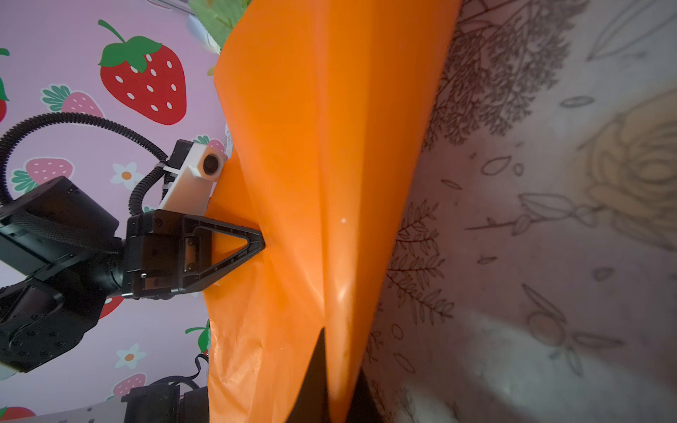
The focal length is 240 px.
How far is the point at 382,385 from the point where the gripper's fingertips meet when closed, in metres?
0.041

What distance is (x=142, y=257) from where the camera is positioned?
0.193 metres

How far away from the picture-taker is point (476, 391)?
77mm

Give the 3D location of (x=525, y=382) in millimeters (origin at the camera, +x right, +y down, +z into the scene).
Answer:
(53, 46, 66)

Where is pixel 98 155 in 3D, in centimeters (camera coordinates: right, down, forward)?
(-54.5, -10.8, 54.8)

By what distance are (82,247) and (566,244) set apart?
0.327 m

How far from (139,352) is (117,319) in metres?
0.105

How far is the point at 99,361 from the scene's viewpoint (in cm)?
58.8

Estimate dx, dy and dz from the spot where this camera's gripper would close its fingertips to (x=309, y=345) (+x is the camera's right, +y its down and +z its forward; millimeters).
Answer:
(-13, 23, 40)

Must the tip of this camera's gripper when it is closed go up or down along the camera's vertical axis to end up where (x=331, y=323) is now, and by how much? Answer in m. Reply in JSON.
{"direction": "up", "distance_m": 0.019}

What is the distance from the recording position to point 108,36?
536 millimetres

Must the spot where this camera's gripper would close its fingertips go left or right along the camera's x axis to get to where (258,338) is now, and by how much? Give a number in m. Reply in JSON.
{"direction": "left", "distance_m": 0.059}

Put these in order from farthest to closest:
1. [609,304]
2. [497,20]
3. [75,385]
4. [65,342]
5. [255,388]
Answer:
[75,385] → [65,342] → [255,388] → [497,20] → [609,304]

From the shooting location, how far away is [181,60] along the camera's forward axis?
608mm

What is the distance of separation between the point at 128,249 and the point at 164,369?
2.243 ft

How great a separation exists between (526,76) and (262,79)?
11.4cm

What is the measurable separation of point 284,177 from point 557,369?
11.2cm

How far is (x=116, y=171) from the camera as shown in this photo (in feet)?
1.857

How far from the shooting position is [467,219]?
0.267 ft

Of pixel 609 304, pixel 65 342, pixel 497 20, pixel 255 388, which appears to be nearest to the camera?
pixel 609 304

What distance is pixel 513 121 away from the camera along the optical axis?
0.234ft

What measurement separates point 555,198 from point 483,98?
3.7 cm

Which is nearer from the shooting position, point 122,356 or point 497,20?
point 497,20

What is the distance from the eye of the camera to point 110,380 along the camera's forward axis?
1.981ft

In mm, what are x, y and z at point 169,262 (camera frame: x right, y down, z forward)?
(-145, 47, 209)

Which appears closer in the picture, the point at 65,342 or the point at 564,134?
the point at 564,134
